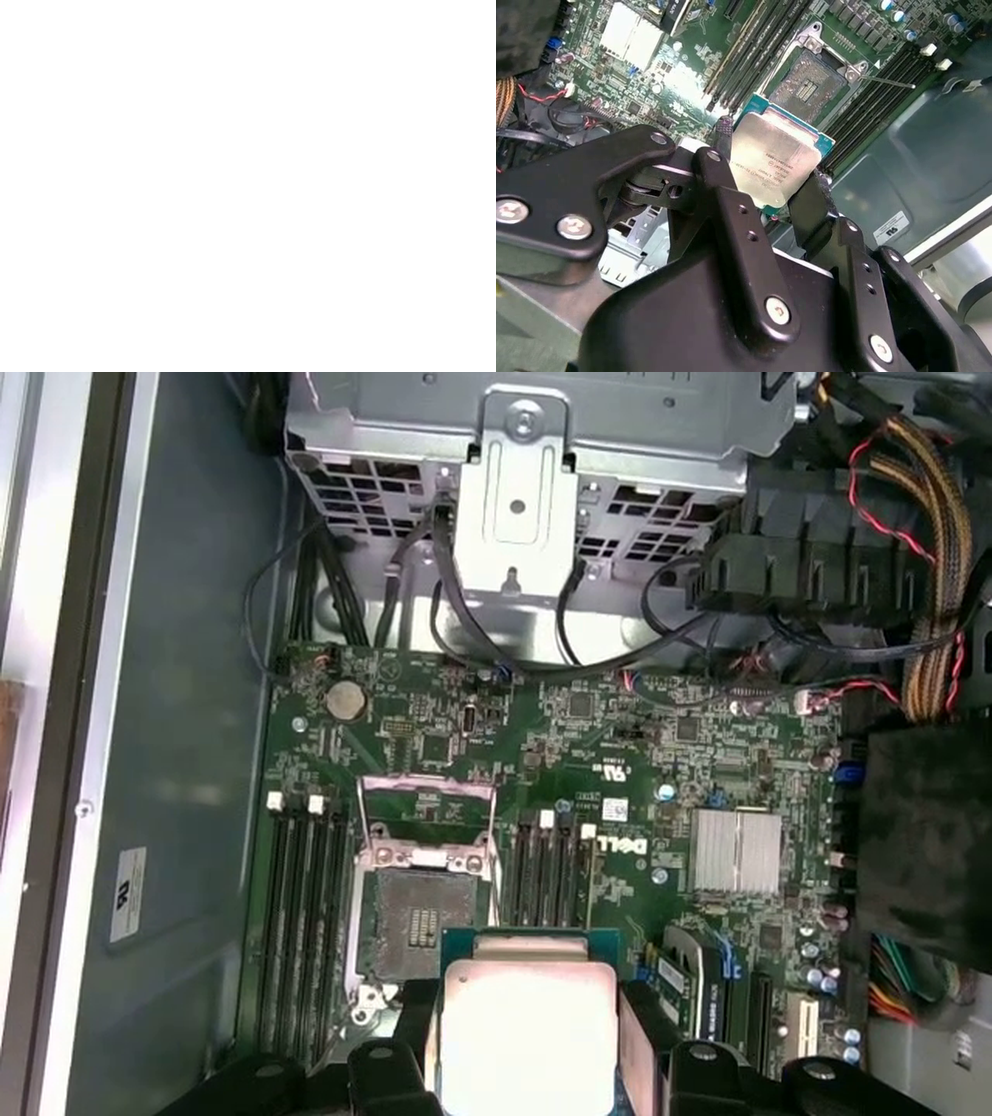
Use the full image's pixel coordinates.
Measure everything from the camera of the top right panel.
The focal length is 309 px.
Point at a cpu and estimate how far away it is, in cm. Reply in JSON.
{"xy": [775, 159], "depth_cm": 14.4}
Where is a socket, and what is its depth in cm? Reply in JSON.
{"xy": [818, 77], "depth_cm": 28.4}
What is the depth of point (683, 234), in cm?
9.9
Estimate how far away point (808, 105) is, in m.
0.299
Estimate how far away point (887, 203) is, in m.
0.259
